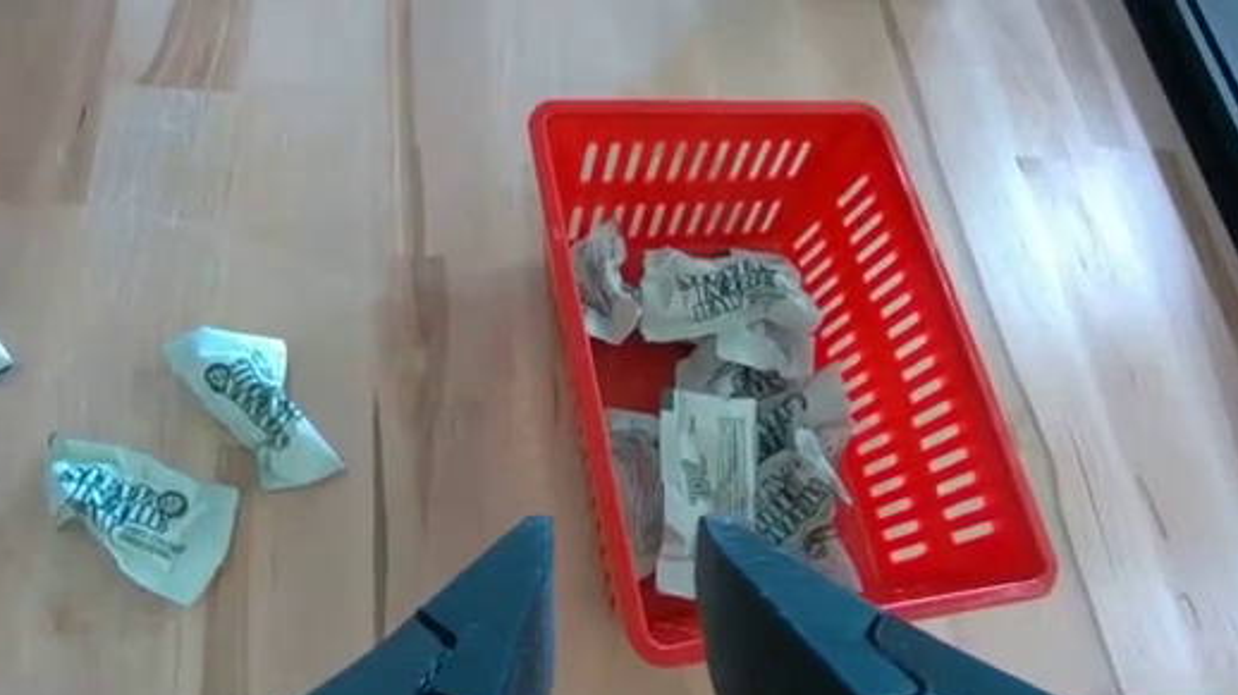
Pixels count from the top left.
- From this photo, how wide is the pale packet located at <156, 514>? Roughly is fine.
- 1 inch
- For this image, determine the depth of the pale packet located at <156, 514>.
A. 2 inches
B. 8 inches
C. 3 inches
D. 5 inches
- B.
- How much does the pale packet located at <156, 514> measure along its longest side?
A. 1 inch
B. 2 inches
- B.
